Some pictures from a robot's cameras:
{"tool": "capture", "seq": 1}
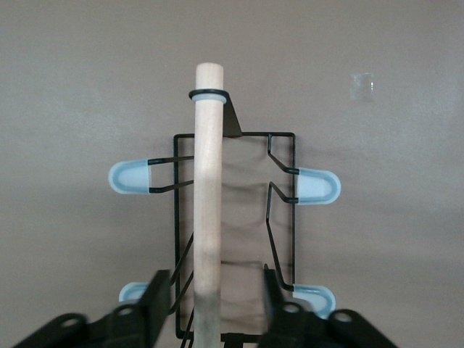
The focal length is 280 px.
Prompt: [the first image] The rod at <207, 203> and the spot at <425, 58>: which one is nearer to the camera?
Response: rod at <207, 203>

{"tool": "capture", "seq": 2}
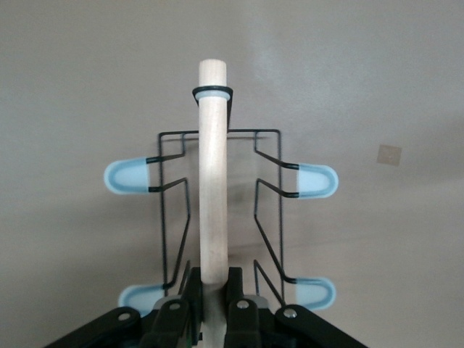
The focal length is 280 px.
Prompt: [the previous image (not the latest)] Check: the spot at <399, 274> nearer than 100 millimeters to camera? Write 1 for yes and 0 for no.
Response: 0

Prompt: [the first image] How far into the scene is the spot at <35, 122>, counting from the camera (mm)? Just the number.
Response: 327

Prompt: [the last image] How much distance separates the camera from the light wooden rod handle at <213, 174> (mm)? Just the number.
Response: 140

